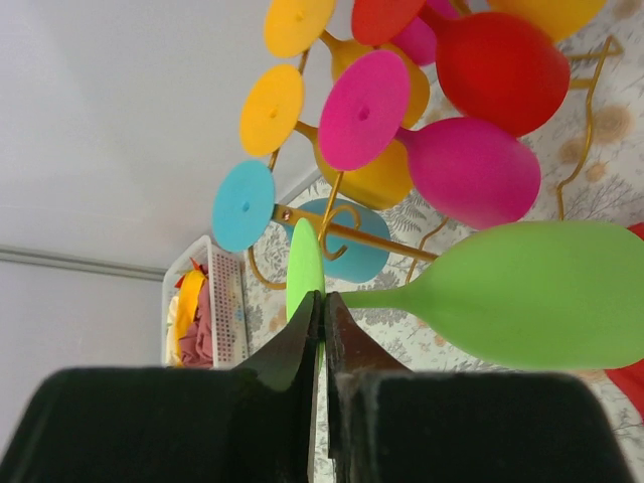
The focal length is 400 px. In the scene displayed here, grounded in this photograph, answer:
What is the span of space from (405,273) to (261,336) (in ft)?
1.287

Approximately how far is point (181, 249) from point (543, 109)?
0.919 meters

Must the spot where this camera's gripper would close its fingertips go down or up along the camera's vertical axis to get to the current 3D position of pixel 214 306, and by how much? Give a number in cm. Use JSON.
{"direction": "down", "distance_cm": 10.8}

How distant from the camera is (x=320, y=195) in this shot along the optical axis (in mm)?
798

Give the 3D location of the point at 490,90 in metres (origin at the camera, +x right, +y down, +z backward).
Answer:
(0.119, -0.113, -0.282)

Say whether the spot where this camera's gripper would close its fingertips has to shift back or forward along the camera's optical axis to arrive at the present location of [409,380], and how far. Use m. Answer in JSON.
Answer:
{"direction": "back", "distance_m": 0.116}

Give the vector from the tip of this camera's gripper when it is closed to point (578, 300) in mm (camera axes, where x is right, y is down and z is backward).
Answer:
(113, 6, -24)

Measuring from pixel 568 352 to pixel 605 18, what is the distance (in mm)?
482

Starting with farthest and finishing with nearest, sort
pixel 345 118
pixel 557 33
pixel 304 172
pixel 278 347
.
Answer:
pixel 304 172, pixel 557 33, pixel 345 118, pixel 278 347

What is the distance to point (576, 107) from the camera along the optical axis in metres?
0.469

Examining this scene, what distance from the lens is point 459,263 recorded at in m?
0.189

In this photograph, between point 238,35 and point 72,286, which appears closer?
point 238,35

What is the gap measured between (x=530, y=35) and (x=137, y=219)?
83.3 cm

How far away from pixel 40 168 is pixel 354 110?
0.692m

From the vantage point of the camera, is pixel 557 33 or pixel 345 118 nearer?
pixel 345 118

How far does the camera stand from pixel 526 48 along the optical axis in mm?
277

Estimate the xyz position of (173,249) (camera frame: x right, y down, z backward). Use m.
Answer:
(-0.396, 0.008, -1.023)

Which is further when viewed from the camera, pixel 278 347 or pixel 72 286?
pixel 72 286

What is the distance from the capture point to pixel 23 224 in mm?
821

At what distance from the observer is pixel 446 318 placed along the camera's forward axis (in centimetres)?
18.4

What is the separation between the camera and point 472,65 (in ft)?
0.905

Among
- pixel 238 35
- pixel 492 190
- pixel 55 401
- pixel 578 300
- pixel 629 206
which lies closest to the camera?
pixel 55 401

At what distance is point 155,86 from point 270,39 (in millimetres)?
353

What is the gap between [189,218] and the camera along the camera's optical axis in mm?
915

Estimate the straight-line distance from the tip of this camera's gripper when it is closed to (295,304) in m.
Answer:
0.040

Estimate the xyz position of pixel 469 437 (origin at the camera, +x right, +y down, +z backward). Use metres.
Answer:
(0.011, 0.015, -0.031)

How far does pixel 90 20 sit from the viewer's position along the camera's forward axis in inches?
19.36
